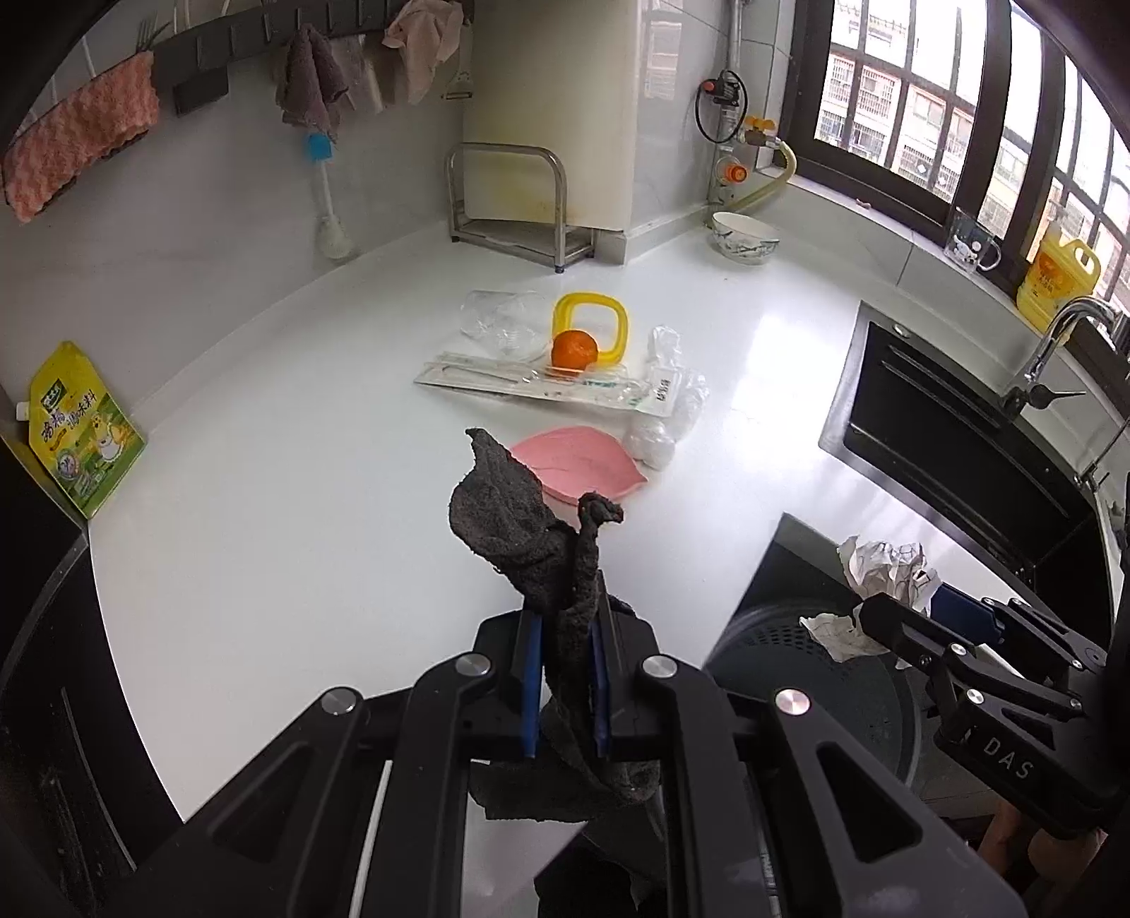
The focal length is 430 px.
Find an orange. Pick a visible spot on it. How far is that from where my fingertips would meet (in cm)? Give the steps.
Where the fingertips would meet: pixel (564, 586), depth ≈ 13.1 cm
Orange: pixel (574, 349), depth ≈ 36.8 cm
Forward = object depth − fingertip depth = 36.8 − 13.1 = 23.7 cm
Right of the fingertips ≈ 0.9 cm
Down from the fingertips ≈ -14.3 cm
Distance = √(forward² + right² + down²) = √(23.7² + 0.9² + (-14.3)²) = 27.7 cm
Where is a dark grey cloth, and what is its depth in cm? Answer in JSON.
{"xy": [500, 514], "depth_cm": 10.7}
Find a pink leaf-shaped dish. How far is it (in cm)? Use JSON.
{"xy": [571, 460], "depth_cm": 30.5}
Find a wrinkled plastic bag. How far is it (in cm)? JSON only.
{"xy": [876, 568], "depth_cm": 14.2}
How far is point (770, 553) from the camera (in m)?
0.30
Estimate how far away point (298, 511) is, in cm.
29.1
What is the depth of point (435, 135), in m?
0.46
